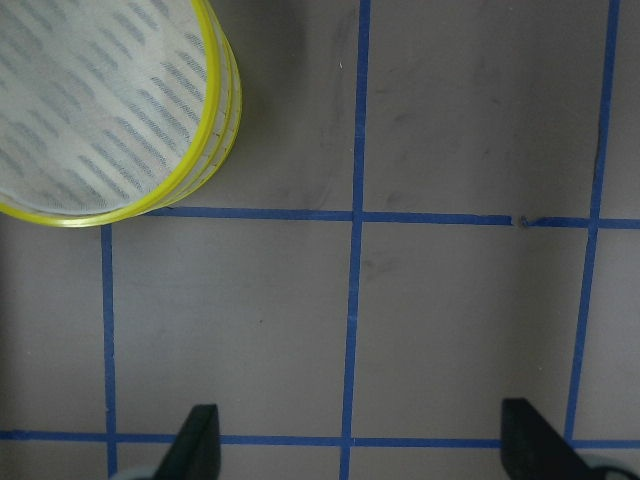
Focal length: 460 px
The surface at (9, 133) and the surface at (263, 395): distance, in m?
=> 0.326 meters
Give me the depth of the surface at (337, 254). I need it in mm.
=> 460 millimeters
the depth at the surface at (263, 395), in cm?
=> 47.8 centimeters
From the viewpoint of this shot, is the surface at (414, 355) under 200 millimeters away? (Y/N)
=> N
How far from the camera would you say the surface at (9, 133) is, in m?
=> 0.349 meters
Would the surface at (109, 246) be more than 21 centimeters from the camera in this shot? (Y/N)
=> Y
